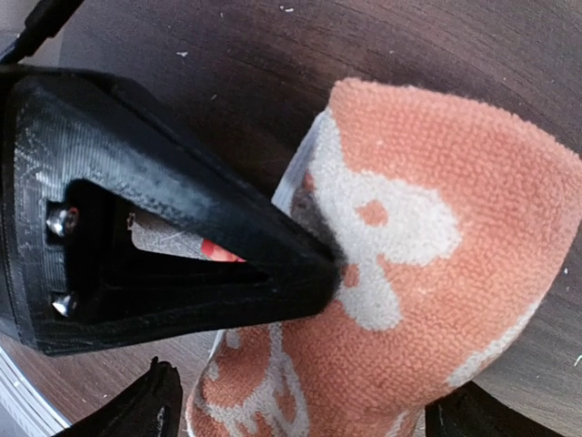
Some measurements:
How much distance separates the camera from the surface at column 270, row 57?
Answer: Roughly 10.5 centimeters
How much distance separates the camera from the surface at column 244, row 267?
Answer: Roughly 7.7 centimeters
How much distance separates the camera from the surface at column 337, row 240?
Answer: Roughly 7.4 centimeters
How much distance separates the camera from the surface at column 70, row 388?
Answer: Roughly 16.0 centimeters
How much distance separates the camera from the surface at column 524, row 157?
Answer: Roughly 4.8 centimeters
